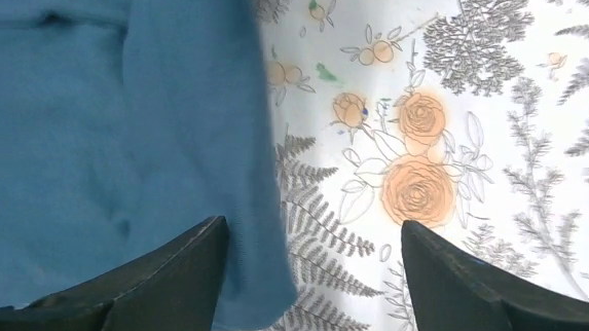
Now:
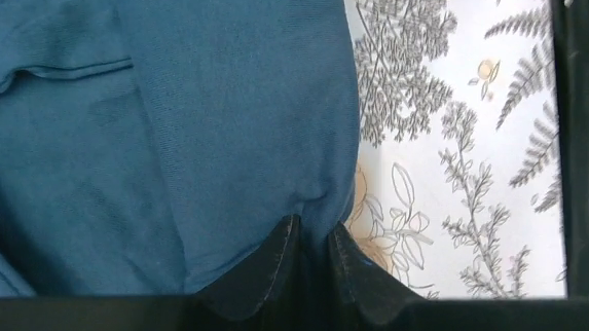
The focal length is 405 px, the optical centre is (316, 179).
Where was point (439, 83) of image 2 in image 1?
[514, 61]
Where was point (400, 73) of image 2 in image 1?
[484, 46]
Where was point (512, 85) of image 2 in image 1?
[575, 75]
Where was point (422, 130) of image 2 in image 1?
[496, 91]
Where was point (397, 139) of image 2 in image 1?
[474, 93]
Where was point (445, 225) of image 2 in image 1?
[506, 171]
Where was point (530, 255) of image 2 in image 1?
[580, 219]
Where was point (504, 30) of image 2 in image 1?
[572, 33]
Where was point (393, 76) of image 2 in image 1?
[478, 47]
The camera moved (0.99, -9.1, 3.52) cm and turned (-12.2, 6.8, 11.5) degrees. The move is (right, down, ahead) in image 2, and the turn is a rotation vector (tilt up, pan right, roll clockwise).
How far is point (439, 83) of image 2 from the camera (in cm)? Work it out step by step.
Same point in image 1: (514, 61)
Lens distortion: small
Corrected for the turn = (514, 61) rotated by (12.2, -6.8, -11.5) degrees = (437, -67)
Parallax in y = -67 - 83 = -150 px
Pixels from centre = -67 - 179 = -246 px
Depth = (focal length * move down - pixels from centre * move ahead) / parallax = (405 * (-9.1) - (-246) * 3.52) / (-150) = (-3685.5 - (-865.92)) / (-150) = -2819.58 / (-150) = 18.8 cm
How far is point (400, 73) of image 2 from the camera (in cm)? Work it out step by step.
Same point in image 1: (484, 46)
Lens distortion: small
Corrected for the turn = (484, 46) rotated by (12.2, -6.8, -11.5) degrees = (405, -80)
Parallax in y = -80 - 73 = -153 px
Pixels from centre = -80 - 179 = -259 px
Depth = (focal length * move down - pixels from centre * move ahead) / parallax = (405 * (-9.1) - (-259) * 3.52) / (-153) = (-3685.5 - (-911.68)) / (-153) = -2773.82 / (-153) = 18.1 cm
